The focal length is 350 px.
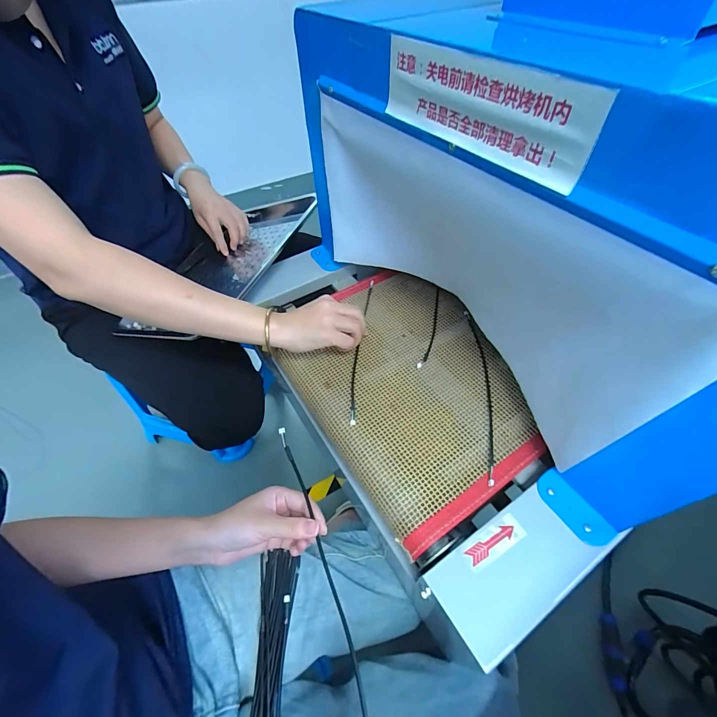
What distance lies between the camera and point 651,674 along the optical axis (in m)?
0.703

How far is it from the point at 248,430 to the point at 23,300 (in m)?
1.914

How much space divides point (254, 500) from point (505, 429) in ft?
1.019

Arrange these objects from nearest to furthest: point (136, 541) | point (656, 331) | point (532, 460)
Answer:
point (656, 331)
point (136, 541)
point (532, 460)

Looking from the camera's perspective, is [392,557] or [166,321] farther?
[392,557]

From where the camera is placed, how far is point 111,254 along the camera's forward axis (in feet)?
1.322

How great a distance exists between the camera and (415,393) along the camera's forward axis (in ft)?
1.572

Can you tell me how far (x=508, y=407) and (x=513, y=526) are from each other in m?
0.157

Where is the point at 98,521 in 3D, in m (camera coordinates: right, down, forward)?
(-0.254, 0.159, 0.339)

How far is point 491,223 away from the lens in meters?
0.338

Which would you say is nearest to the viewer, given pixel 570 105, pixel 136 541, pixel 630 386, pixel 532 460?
pixel 570 105

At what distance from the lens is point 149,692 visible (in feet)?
0.964

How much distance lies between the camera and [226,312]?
0.440 m

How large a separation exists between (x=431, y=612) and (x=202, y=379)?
1.718 ft

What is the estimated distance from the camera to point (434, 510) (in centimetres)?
38.2

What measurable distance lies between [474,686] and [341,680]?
0.162 meters

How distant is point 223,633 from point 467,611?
256mm

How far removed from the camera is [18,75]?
1.464ft

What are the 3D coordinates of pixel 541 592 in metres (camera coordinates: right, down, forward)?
(0.170, 0.217, 0.322)

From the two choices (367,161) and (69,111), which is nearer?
(367,161)

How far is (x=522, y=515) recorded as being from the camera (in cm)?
36.5

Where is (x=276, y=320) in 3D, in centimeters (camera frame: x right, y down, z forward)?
(-10.9, -5.0, 46.4)

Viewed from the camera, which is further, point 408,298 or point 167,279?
point 408,298
